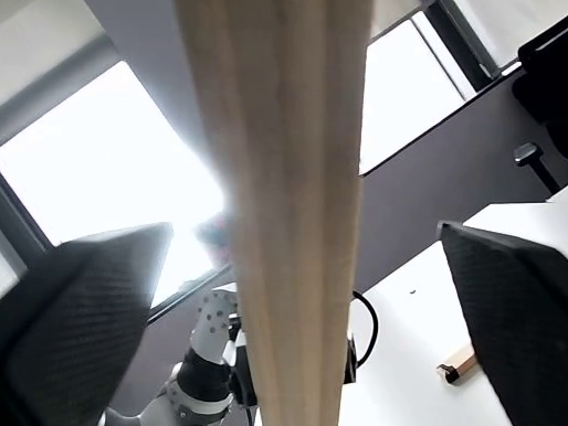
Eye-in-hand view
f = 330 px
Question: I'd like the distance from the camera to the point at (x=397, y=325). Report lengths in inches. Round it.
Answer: 22 inches from the camera.

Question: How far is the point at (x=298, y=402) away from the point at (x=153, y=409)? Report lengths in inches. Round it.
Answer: The distance is about 13 inches.

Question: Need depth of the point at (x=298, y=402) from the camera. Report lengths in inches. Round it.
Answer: The point at (x=298, y=402) sits about 6 inches away.

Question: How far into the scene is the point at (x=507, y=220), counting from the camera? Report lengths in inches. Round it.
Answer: Close to 26 inches.

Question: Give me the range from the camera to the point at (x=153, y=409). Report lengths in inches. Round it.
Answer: The point at (x=153, y=409) sits about 16 inches away.

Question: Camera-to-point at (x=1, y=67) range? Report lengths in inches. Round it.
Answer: It's about 69 inches away.

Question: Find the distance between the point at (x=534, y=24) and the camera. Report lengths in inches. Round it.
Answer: The depth is 73 inches.

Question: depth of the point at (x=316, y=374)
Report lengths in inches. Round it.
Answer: 5 inches.

